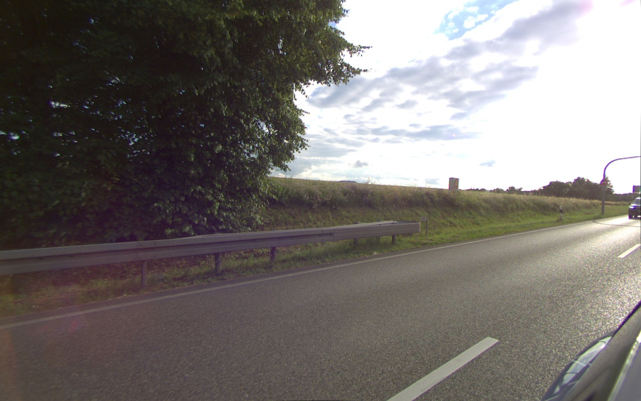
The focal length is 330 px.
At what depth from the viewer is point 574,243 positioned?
10643mm

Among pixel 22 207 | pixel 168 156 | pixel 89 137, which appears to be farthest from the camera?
pixel 168 156

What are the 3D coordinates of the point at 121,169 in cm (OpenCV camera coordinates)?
(-434, -57, 739)

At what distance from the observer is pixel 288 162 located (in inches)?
429

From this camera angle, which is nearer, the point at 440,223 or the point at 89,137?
the point at 89,137

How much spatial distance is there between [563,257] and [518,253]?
95 cm

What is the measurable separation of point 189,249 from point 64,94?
388cm

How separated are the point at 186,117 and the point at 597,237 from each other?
48.6 feet

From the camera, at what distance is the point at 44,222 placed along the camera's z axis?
22.1 ft

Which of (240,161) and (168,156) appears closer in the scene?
(168,156)

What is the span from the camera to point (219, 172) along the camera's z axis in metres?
8.37

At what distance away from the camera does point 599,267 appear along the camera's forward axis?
23.2 ft

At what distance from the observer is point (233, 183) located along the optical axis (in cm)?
975

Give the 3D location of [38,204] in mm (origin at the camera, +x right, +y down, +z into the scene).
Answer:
(-5267, 144, 6296)

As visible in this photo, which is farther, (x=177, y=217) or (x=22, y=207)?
(x=177, y=217)

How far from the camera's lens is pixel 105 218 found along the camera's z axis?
7.80 metres

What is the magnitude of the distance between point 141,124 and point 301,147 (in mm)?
4657

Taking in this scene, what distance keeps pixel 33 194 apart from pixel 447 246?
994cm

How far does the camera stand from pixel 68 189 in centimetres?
660

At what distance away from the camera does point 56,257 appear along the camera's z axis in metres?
4.72

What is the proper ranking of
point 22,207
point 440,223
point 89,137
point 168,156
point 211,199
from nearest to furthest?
1. point 22,207
2. point 89,137
3. point 168,156
4. point 211,199
5. point 440,223

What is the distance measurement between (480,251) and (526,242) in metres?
3.23

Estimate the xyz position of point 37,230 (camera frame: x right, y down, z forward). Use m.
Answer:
(-5.60, 0.66, 6.66)
